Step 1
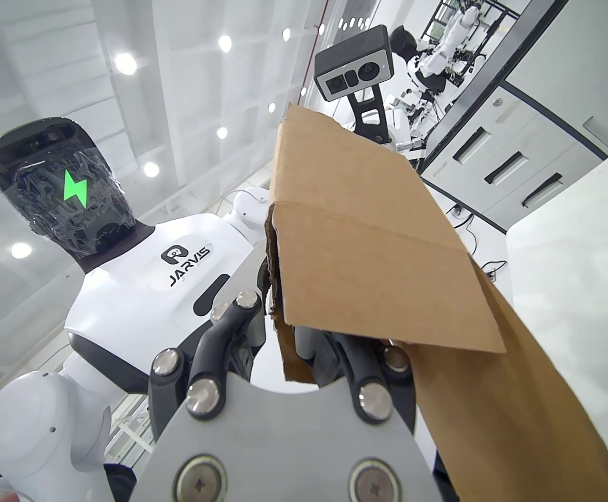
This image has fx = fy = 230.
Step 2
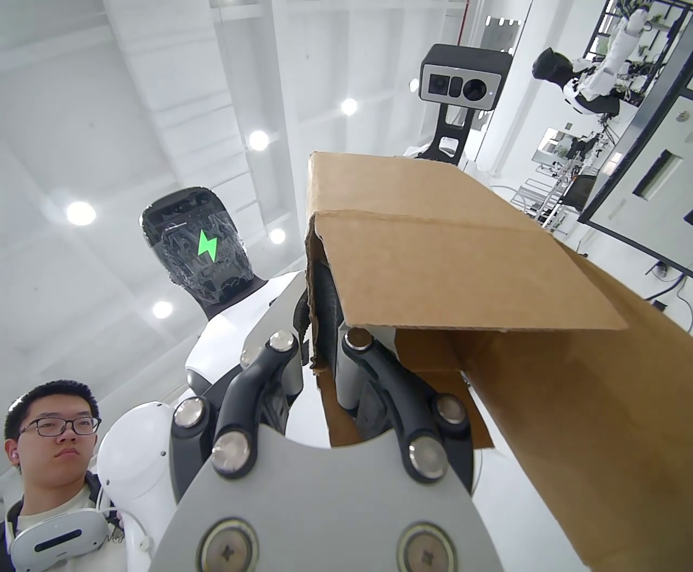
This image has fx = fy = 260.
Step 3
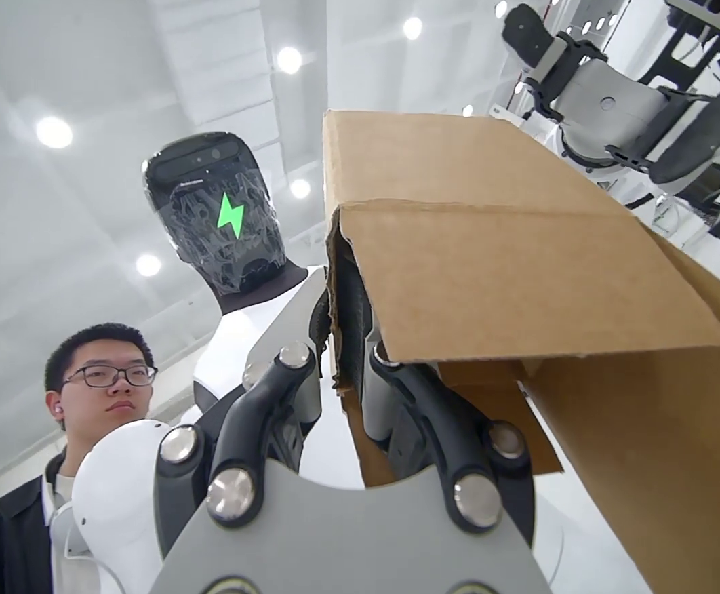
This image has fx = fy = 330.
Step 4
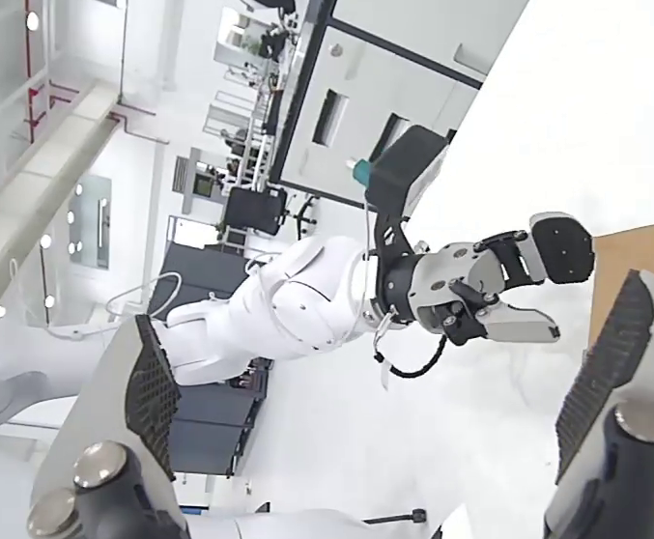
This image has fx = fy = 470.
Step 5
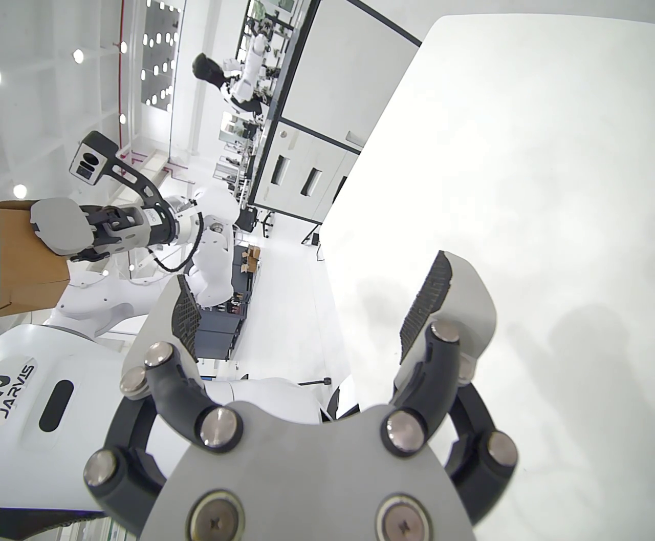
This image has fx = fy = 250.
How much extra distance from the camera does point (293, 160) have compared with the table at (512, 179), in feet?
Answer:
2.0
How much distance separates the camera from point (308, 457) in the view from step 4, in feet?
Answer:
10.0
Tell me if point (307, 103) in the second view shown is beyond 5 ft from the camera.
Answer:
Yes.
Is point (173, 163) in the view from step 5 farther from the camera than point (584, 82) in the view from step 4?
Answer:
Yes.
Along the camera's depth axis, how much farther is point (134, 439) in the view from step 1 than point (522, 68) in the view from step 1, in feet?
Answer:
9.2
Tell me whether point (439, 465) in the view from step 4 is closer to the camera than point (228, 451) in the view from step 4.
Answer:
Yes.
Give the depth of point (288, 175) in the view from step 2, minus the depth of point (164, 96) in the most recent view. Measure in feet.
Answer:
-5.3
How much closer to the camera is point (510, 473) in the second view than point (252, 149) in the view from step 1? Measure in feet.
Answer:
16.4
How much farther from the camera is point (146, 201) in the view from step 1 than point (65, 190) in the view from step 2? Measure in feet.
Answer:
5.1
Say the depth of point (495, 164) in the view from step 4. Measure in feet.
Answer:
1.8
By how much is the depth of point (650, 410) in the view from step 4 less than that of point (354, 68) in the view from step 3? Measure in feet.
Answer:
11.8
